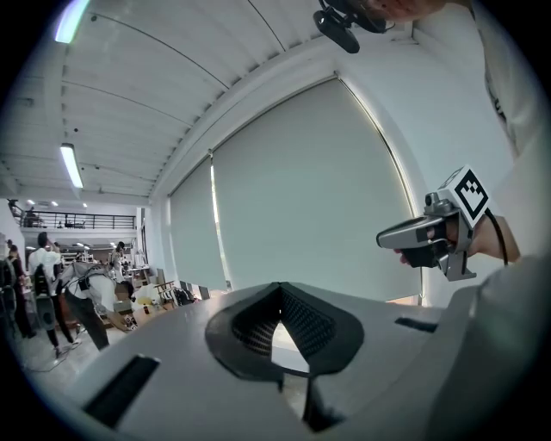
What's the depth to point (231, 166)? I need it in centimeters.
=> 142.9 cm
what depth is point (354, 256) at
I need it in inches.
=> 31.5 in
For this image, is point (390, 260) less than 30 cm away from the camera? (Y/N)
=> N
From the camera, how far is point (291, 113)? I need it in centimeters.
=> 107.7 cm
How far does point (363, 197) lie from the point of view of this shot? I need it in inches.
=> 31.0 in
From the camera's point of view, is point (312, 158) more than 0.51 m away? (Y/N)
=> Y
